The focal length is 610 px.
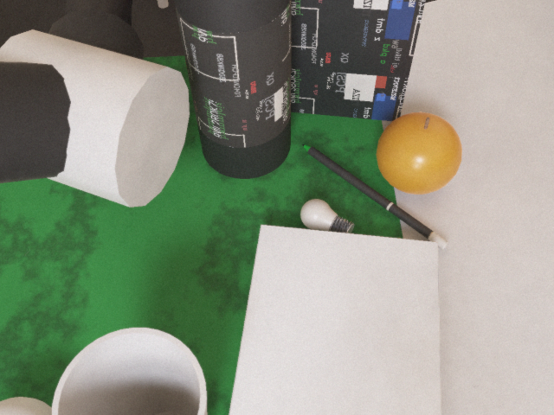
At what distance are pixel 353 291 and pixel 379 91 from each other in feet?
0.585

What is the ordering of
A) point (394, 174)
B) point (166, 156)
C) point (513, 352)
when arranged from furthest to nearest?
point (394, 174) → point (513, 352) → point (166, 156)

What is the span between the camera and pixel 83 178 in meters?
0.347

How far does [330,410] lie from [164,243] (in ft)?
0.588

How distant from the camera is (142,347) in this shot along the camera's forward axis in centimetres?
32.3

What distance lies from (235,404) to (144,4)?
1.489m

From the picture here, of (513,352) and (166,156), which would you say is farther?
(513,352)

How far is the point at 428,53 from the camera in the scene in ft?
1.903

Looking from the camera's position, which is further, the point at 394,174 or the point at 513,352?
the point at 394,174

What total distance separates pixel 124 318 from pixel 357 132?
0.809 feet

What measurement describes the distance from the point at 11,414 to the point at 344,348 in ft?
0.664

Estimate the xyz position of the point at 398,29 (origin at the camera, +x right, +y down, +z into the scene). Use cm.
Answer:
(8.9, -13.0, 45.0)

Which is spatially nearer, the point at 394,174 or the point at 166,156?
the point at 166,156

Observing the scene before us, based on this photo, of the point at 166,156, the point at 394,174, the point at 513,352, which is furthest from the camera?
the point at 394,174

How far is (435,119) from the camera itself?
1.495 feet

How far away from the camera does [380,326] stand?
40.2cm

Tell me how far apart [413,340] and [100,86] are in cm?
24.7

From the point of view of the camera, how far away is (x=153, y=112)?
0.353m

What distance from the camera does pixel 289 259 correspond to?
1.413ft

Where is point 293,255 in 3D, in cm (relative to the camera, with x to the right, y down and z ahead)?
(1.2, 3.4, 43.2)

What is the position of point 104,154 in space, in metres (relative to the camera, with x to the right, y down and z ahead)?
(-0.094, -0.029, 0.330)

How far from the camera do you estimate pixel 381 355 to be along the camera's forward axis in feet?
1.281

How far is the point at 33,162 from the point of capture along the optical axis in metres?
0.327
